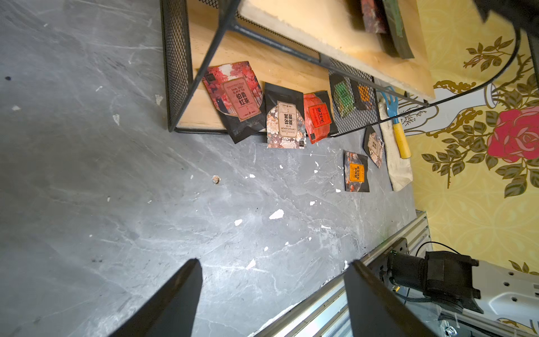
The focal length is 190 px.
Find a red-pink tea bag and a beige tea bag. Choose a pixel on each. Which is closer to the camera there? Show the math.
Red-pink tea bag: at (236, 98), depth ≈ 24.0 cm
Beige tea bag: at (285, 121), depth ≈ 28.5 cm
Comparison: 24.0 < 28.5
Closer: red-pink tea bag
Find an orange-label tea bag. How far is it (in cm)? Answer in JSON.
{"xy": [357, 172], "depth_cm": 42.0}
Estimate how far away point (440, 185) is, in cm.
61.0
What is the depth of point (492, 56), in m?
0.506
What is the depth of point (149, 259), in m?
0.183
